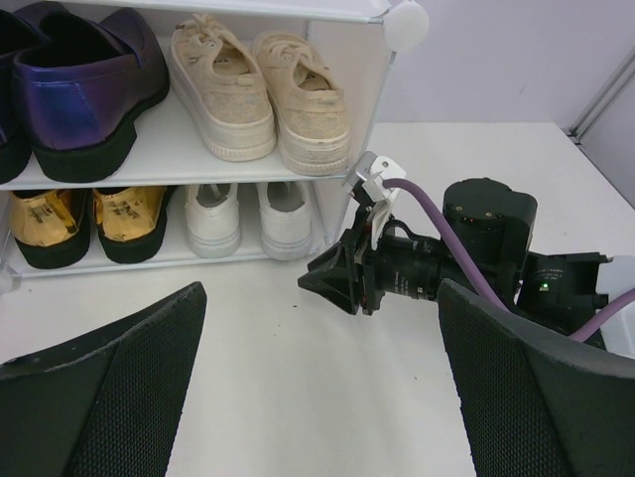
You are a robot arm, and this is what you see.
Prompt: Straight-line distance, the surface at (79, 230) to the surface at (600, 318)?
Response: 53.0 cm or so.

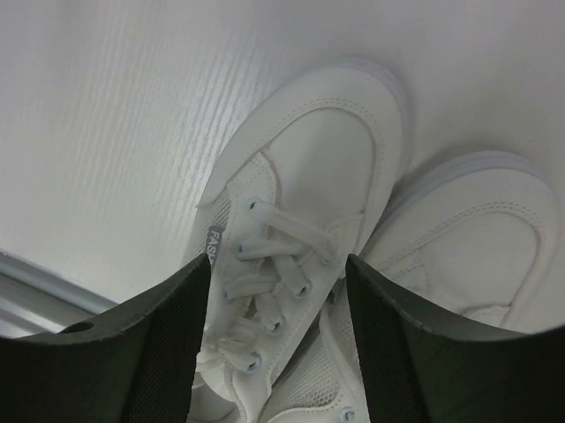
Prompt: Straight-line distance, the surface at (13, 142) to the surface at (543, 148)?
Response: 31.5 cm or so.

